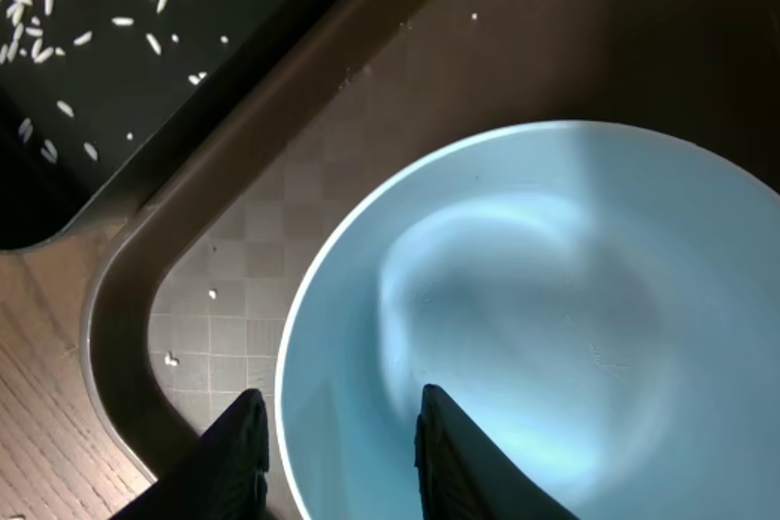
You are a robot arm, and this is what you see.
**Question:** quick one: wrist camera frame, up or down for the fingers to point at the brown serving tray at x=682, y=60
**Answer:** Go up to aim at the brown serving tray at x=682, y=60.

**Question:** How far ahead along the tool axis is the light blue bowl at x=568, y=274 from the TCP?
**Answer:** The light blue bowl at x=568, y=274 is 52 millimeters ahead.

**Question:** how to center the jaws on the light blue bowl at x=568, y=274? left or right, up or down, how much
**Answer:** The offset is 67 millimeters right and 8 millimeters up.

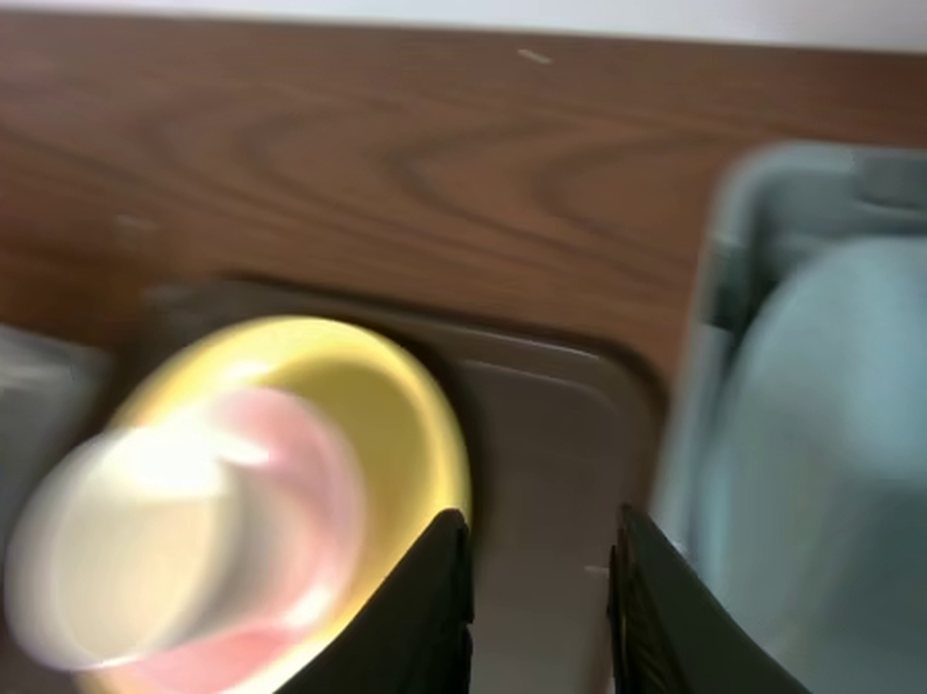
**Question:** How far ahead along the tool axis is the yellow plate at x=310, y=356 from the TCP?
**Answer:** The yellow plate at x=310, y=356 is 219 millimeters ahead.

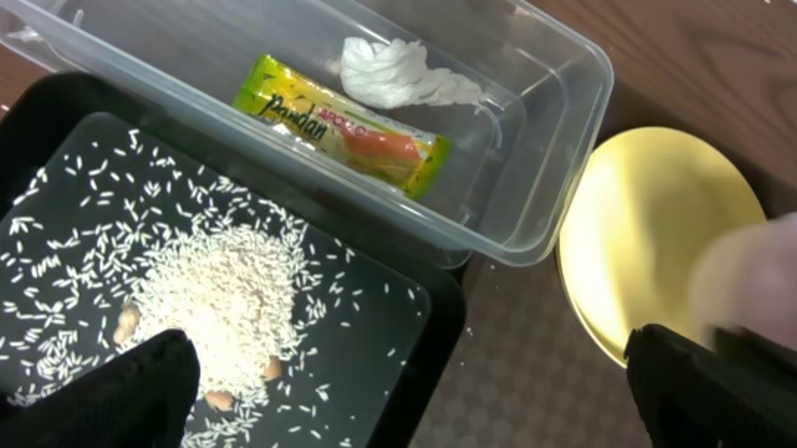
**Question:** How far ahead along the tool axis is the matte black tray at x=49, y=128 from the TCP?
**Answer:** The matte black tray at x=49, y=128 is 188 millimeters ahead.

